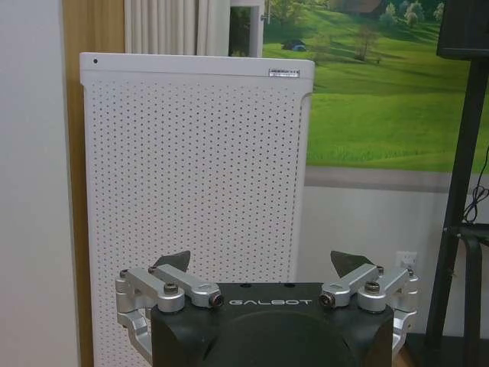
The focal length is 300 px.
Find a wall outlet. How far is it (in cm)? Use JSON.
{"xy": [406, 259], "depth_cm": 125.4}
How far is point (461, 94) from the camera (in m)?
1.144
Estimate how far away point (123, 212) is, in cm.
76.4
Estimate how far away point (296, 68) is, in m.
0.677
